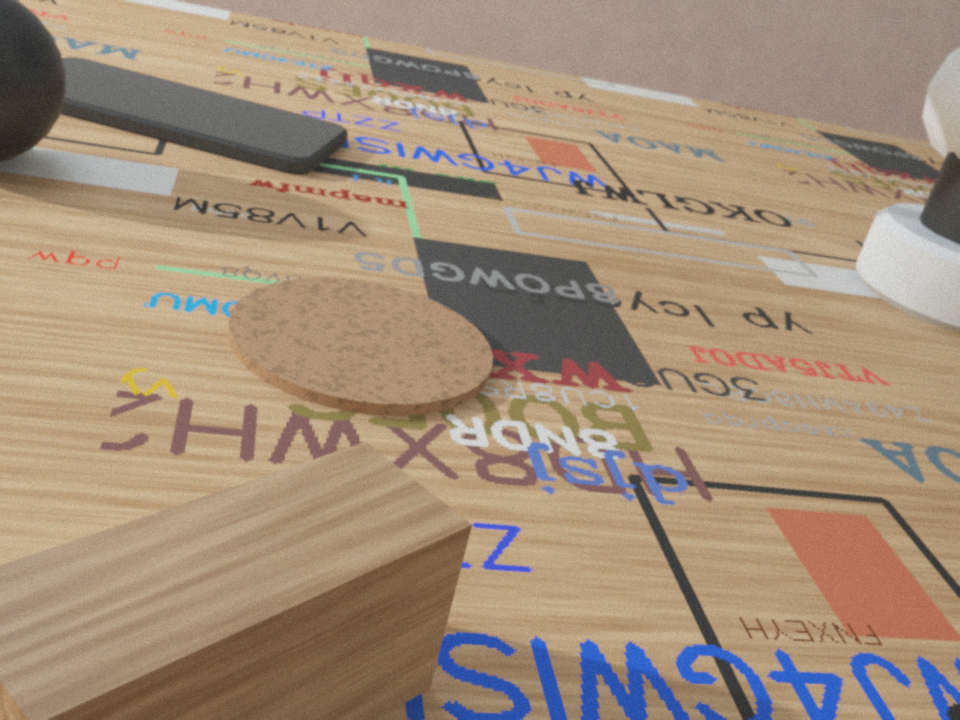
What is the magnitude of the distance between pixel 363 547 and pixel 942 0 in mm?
3049

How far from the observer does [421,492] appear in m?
0.194

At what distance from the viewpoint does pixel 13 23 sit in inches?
14.58

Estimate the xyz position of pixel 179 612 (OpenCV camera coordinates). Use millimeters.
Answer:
(-45, 38, 153)

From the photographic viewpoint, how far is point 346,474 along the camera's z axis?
0.194 m

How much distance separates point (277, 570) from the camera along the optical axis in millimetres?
166

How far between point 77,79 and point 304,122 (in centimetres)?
11.1

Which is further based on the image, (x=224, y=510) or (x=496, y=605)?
(x=496, y=605)

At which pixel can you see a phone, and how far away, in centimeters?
[198, 118], 48.5 centimeters

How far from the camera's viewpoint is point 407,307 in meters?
0.357

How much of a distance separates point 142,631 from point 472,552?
0.112 m

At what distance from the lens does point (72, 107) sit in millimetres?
469

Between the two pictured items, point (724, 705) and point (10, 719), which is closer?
point (10, 719)

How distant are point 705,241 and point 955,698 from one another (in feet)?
1.000

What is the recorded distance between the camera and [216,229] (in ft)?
1.288

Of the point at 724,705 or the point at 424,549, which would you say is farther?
the point at 724,705

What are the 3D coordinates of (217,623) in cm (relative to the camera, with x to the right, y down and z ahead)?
(-4.0, 4.0, 15.3)

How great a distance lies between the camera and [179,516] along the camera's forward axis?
0.173m
